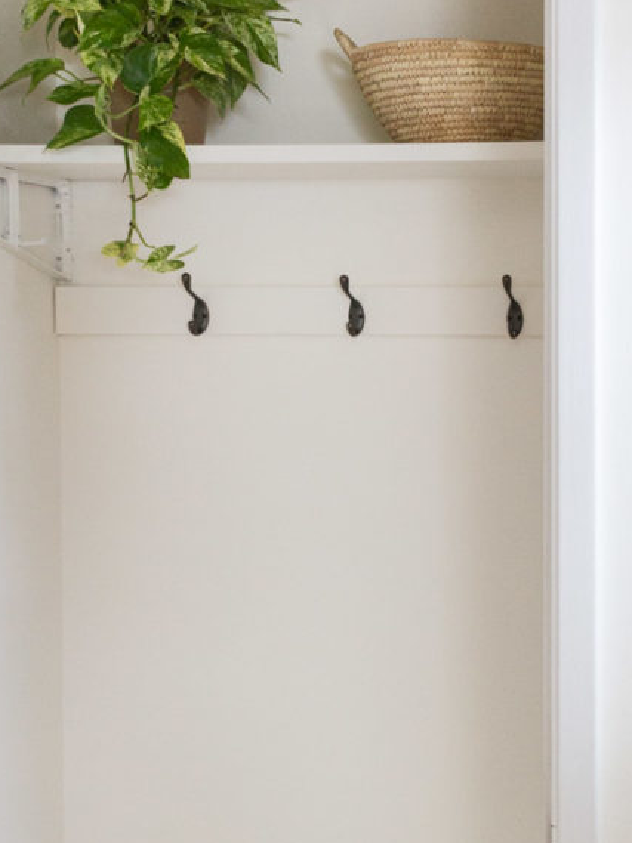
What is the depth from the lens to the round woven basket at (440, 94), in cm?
218.6
